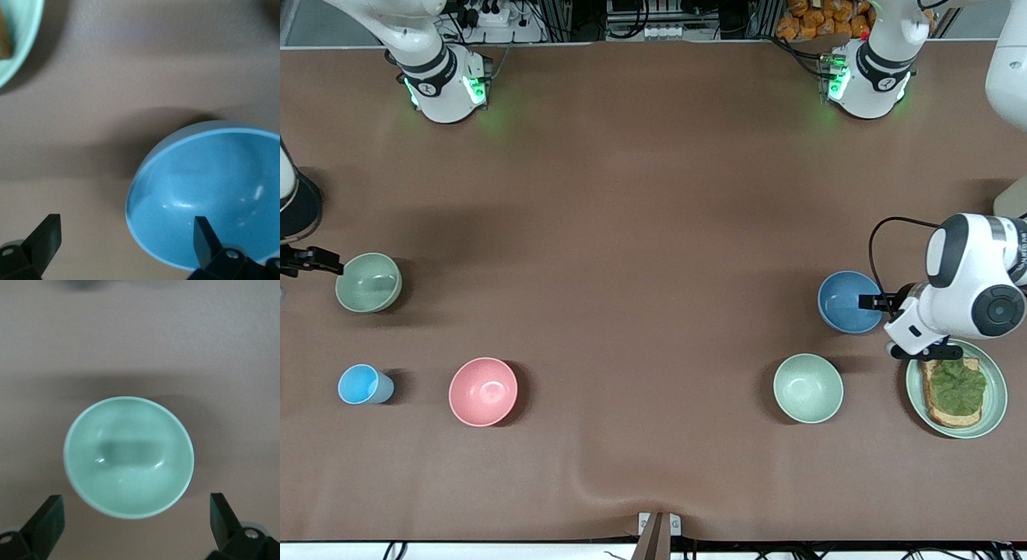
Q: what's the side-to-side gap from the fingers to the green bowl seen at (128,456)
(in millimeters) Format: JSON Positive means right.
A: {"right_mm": -19}
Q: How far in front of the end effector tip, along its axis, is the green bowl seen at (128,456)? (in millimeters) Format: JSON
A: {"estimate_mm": 141}
